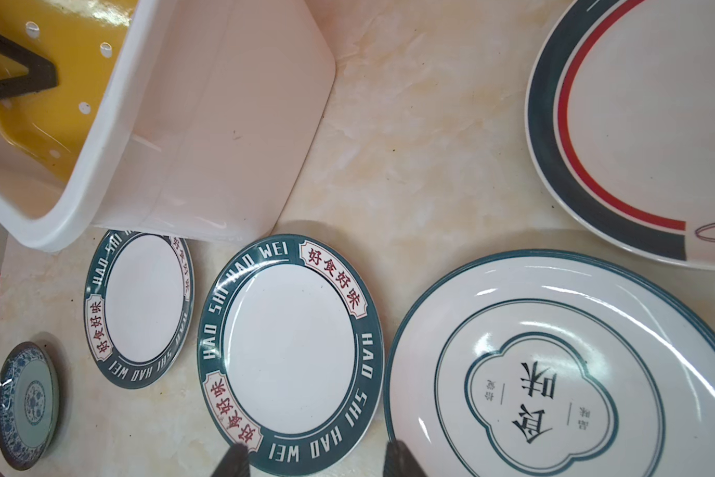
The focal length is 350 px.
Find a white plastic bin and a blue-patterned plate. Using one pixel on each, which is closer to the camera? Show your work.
White plastic bin: pixel (207, 118), depth ~ 19.9 cm
Blue-patterned plate: pixel (27, 404), depth ~ 48.0 cm
Depths: 19.9 < 48.0
Answer: white plastic bin
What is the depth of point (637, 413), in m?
0.194
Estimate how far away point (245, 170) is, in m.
0.246
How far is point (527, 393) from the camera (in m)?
0.218
